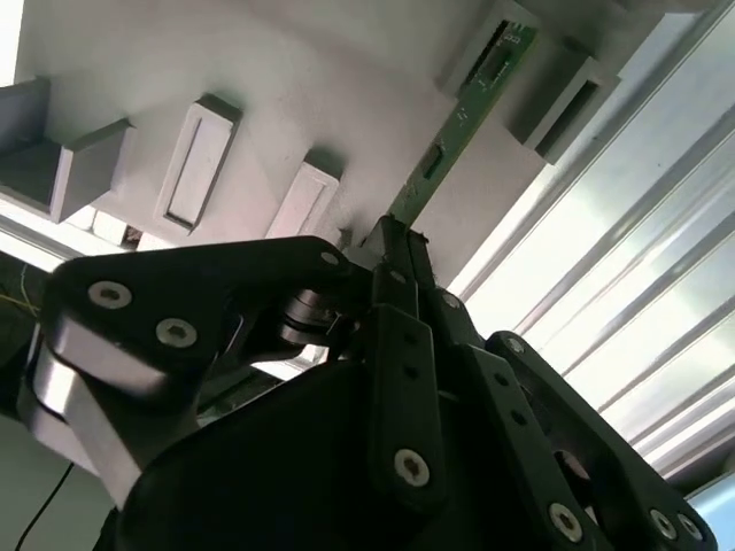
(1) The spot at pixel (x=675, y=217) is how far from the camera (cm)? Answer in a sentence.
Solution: Looking through the camera, the spot at pixel (x=675, y=217) is about 20.9 centimetres away.
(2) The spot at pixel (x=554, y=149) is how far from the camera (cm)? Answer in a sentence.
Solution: Looking through the camera, the spot at pixel (x=554, y=149) is about 16.5 centimetres away.
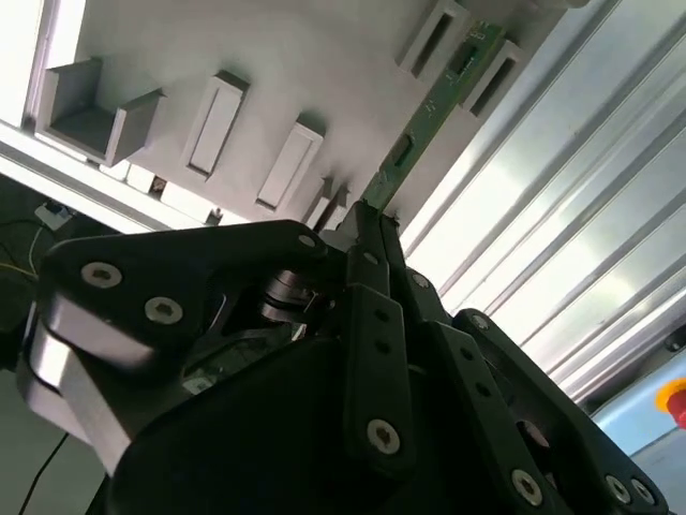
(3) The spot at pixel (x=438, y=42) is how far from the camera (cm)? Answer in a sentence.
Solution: Looking through the camera, the spot at pixel (x=438, y=42) is about 19.3 centimetres away.
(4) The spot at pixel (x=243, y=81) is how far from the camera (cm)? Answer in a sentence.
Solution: Looking through the camera, the spot at pixel (x=243, y=81) is about 22.5 centimetres away.
